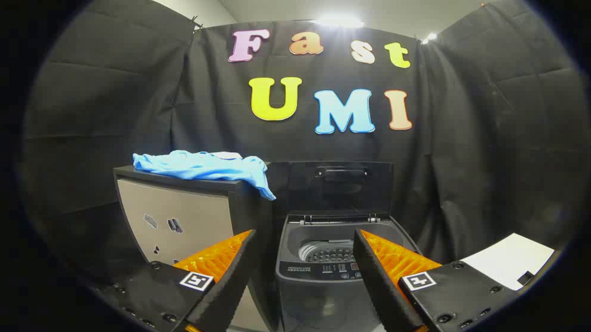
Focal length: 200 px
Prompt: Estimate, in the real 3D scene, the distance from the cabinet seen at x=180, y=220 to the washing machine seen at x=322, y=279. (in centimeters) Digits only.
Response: 35.2

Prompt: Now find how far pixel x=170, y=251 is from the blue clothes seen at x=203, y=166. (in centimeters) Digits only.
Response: 31.1

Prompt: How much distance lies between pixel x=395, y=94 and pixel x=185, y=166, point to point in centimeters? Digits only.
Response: 120.5

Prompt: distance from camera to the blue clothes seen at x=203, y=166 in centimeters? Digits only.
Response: 36.6

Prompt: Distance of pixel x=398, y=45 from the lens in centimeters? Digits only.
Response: 101.9

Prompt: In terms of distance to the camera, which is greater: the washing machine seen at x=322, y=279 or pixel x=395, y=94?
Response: pixel x=395, y=94

